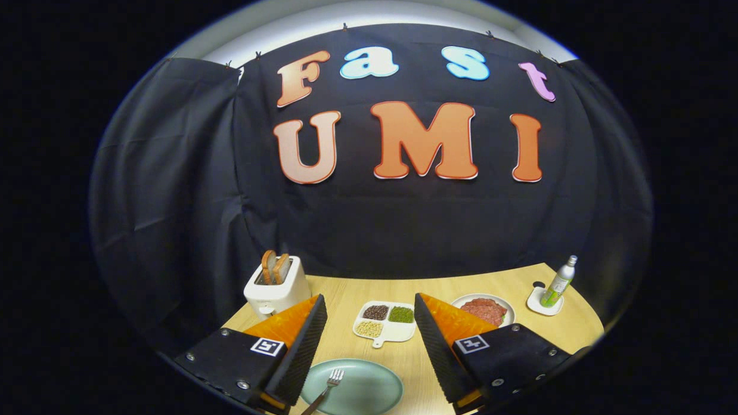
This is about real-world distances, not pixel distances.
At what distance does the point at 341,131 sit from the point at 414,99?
0.963 ft

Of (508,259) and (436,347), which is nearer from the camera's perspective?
(436,347)

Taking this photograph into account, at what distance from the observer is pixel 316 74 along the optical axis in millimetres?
615

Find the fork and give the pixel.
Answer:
(325, 392)

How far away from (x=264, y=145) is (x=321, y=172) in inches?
13.30

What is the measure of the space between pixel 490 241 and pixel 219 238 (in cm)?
118.1

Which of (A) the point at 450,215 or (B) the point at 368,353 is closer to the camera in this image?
(B) the point at 368,353

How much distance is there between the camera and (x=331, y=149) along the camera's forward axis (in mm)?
694

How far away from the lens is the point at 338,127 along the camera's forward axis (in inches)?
26.10

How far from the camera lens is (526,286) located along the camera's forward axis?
0.472 meters

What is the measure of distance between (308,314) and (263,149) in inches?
35.07

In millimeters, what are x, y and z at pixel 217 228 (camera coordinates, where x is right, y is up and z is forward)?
(-711, -100, 710)

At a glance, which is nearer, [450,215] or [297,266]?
[297,266]

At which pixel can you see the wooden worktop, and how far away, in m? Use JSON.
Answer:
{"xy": [341, 298], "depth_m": 0.580}

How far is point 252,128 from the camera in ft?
2.448

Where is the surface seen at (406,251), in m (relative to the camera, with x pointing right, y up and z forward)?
(0.148, -0.195, 0.736)

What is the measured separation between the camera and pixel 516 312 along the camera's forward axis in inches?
14.61

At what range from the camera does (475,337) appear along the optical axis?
0.201 ft

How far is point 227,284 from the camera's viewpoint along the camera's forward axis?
27.94 inches
